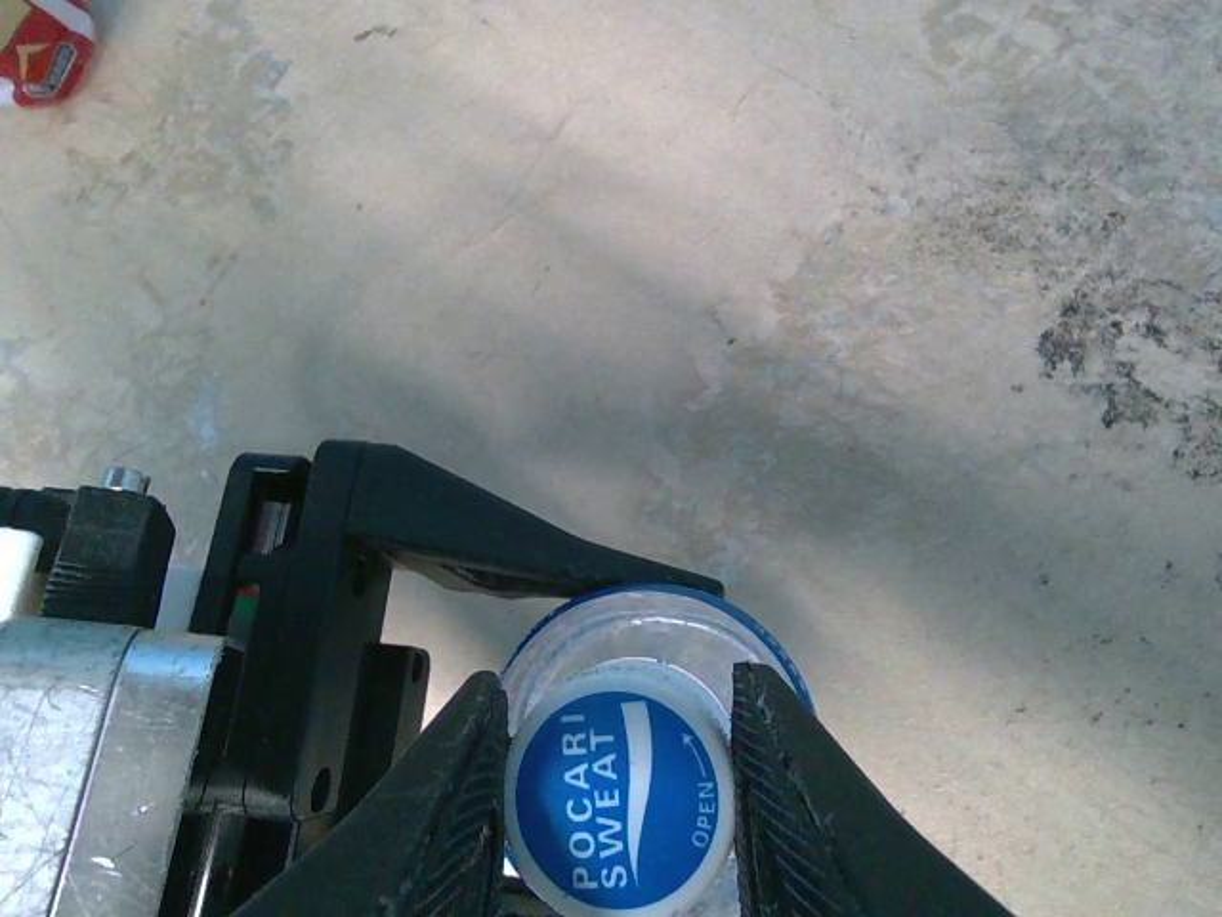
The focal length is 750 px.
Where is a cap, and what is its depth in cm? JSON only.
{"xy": [617, 778], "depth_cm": 8.8}
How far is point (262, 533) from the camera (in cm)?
14.9
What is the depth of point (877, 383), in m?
0.264
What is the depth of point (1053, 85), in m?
0.282
